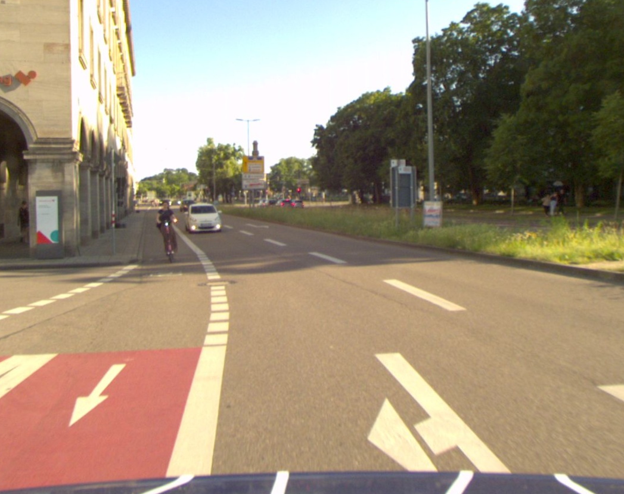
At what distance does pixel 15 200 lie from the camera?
73.1 feet

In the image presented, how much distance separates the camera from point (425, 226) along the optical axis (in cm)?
1908

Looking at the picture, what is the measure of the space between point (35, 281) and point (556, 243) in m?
12.6

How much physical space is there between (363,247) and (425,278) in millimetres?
6855

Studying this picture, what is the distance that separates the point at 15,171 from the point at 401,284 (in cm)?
1909

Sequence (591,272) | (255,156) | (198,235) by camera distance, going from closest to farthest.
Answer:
1. (591,272)
2. (198,235)
3. (255,156)

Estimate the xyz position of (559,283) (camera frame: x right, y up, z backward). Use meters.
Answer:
(4.36, -0.61, -10.00)

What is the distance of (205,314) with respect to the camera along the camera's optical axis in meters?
8.40

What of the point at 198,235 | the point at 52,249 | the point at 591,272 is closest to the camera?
the point at 591,272

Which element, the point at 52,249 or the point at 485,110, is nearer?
the point at 52,249

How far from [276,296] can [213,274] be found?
3675 mm

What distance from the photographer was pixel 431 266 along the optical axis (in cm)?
1297

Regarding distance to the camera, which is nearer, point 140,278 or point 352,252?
point 140,278

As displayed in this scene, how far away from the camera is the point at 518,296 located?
891 centimetres

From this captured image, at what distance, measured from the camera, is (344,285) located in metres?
10.5

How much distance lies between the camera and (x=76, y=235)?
1550 cm

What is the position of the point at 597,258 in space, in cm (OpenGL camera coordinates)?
(607, -19, -1204)

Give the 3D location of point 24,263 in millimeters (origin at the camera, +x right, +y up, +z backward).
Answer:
(-8122, -436, -14896)

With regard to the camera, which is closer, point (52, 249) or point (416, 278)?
point (416, 278)

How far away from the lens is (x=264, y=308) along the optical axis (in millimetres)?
8656

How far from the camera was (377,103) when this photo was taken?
226 ft

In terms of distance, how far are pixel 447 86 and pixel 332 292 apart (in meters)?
47.8

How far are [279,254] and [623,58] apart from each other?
32.7m
